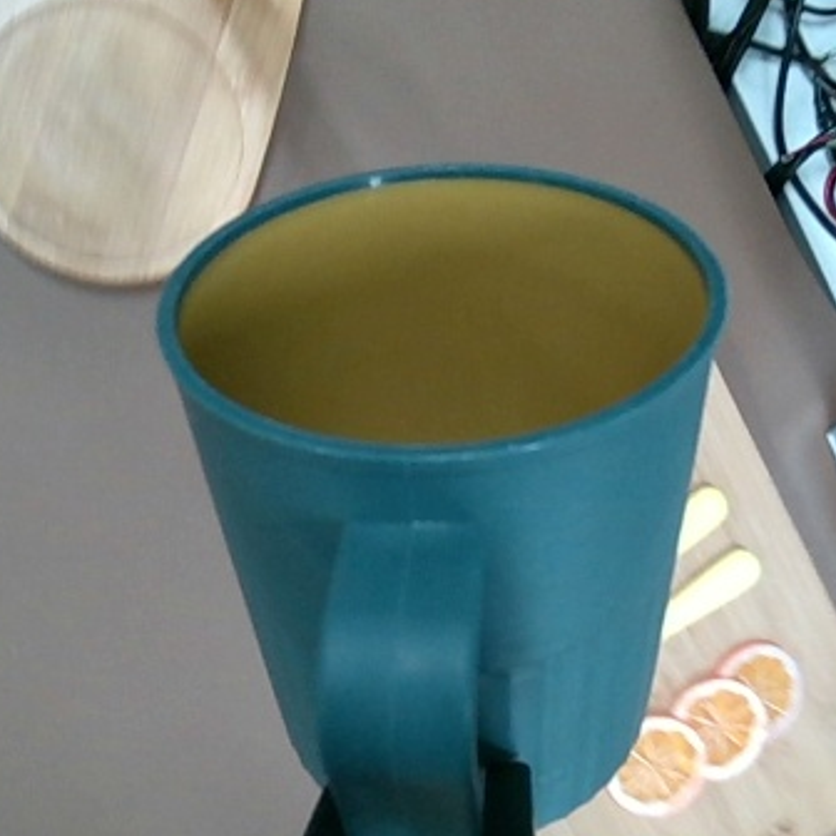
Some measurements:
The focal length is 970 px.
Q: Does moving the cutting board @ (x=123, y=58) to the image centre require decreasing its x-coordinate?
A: no
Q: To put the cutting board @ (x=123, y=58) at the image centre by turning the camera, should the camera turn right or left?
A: left
